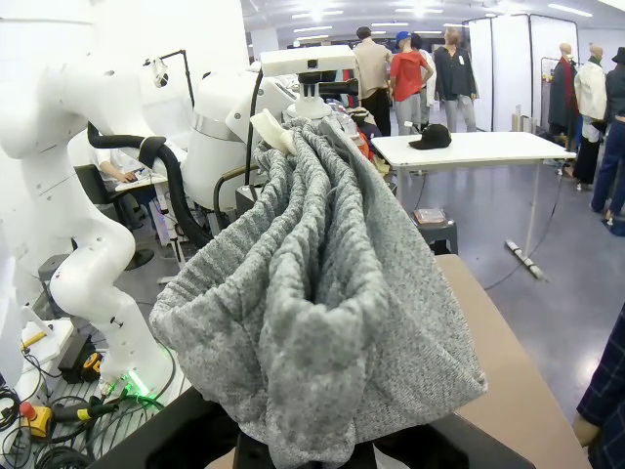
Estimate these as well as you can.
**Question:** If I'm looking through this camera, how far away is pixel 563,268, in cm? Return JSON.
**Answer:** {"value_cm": 203}

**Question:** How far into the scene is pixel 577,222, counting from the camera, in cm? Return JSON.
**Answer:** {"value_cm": 249}

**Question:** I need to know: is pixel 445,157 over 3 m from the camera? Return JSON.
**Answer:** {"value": false}

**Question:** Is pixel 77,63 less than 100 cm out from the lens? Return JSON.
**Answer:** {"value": true}

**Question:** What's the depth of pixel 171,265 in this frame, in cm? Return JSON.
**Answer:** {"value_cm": 283}

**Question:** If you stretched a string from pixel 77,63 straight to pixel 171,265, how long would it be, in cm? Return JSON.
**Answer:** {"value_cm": 256}

